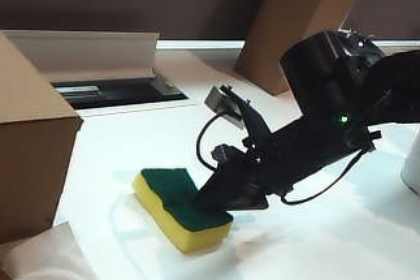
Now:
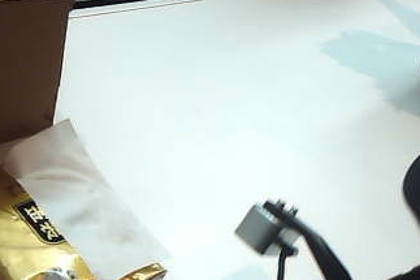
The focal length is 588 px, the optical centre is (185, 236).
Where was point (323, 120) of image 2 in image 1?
[306, 224]
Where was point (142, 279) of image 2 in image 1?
out of view
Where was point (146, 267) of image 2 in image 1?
out of view
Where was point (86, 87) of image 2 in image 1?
[83, 185]
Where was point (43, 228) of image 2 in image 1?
out of view
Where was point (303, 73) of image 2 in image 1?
hidden
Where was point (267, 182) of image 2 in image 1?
out of view
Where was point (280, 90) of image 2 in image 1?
hidden
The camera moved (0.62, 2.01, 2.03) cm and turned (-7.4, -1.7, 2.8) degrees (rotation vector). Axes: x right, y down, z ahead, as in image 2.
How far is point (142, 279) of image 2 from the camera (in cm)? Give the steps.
Match in image 1: out of view, so can't triangulate
Estimated depth ≈ 38.4 cm
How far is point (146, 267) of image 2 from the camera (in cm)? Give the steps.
Match in image 1: out of view, so can't triangulate
Estimated depth ≈ 39.5 cm
